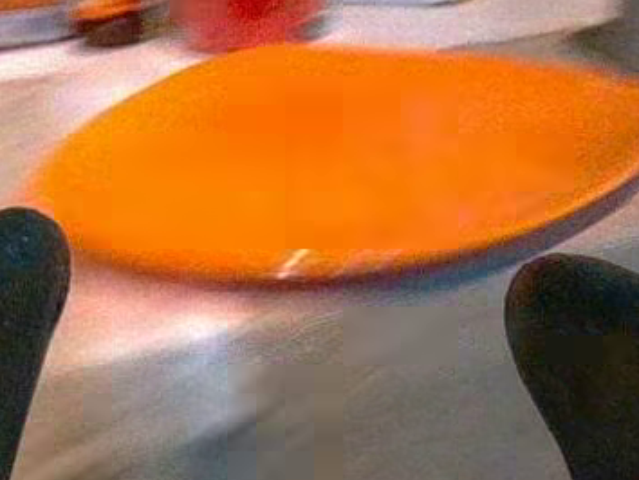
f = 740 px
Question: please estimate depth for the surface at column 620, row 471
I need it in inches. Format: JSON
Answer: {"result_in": 3.3}

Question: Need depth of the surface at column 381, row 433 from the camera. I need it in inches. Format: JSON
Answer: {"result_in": 9.3}

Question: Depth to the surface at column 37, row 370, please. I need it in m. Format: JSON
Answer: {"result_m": 0.089}

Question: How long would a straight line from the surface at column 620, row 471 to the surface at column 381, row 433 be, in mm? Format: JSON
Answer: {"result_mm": 156}

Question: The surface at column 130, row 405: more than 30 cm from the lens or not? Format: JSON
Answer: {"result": false}

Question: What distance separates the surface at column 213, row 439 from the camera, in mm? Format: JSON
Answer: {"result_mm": 212}

